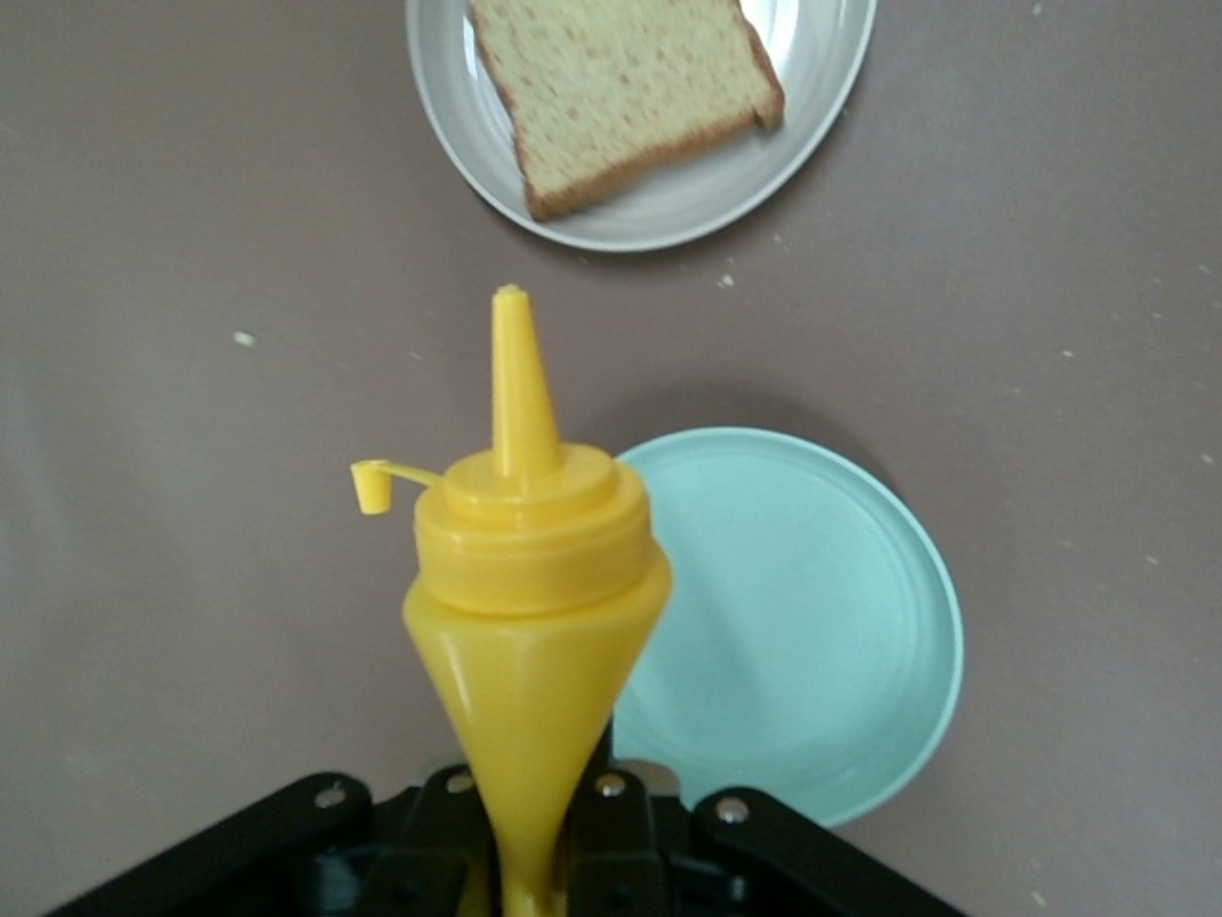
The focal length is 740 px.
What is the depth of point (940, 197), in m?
0.305
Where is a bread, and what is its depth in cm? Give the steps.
Position in the image: (617, 90)
Endpoints: (509, 110), (755, 34)
Apparent span = √((755 - 509)² + (110 - 34)²) = 257 px
Physical span ≈ 10.6 cm
Distance from the camera = focal length × physical span / apparent span = 740 × 10.6 / 257 = 30.5 cm
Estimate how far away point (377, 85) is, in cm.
36.3
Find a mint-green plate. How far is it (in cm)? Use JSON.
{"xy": [799, 669], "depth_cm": 35.3}
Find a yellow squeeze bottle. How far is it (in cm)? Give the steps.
Position in the image: (537, 597)
Endpoints: (415, 641), (661, 554)
Apparent span = √((661 - 415)² + (641 - 554)²) = 261 px
Physical span ≈ 3.9 cm
Distance from the camera = focal length × physical span / apparent span = 740 × 3.9 / 261 = 11.1 cm
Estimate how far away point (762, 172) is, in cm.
30.8
